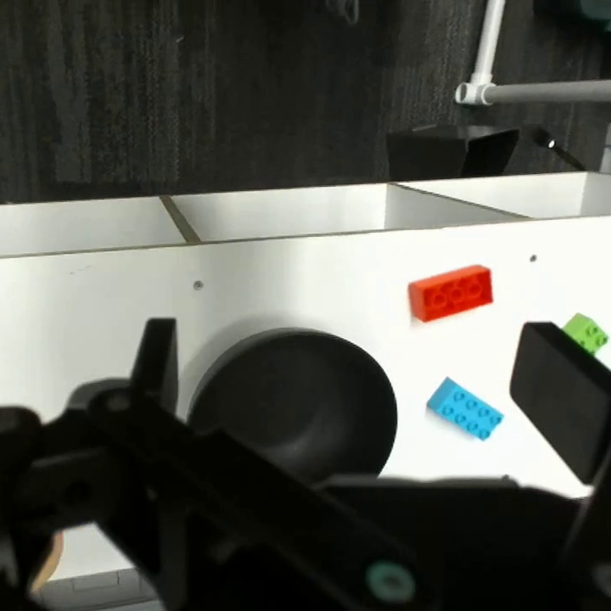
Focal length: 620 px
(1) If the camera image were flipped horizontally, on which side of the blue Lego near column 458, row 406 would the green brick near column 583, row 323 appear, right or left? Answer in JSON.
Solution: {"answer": "left"}
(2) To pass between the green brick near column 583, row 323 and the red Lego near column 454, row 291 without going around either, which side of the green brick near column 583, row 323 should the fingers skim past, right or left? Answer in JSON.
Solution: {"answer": "left"}
